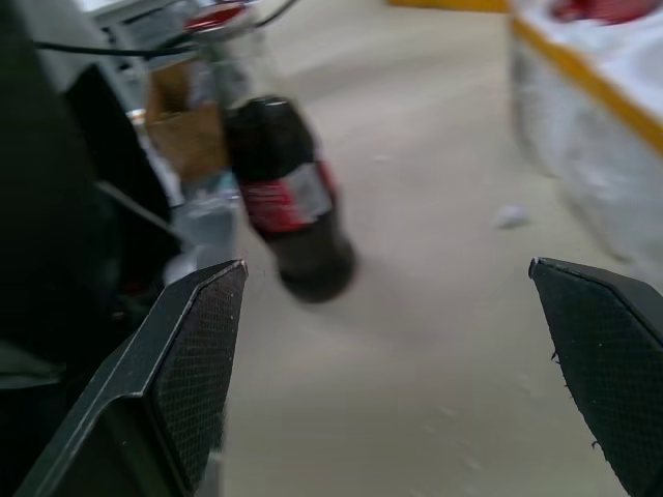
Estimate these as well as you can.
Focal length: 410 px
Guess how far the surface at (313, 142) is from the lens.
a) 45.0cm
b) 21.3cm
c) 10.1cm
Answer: b
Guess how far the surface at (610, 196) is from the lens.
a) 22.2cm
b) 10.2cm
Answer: a
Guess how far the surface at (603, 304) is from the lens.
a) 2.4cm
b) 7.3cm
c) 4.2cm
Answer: b
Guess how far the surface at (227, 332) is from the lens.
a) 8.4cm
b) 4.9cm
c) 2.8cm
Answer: a
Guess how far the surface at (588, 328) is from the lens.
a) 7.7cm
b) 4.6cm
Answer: a
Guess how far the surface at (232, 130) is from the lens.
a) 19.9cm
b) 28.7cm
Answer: a
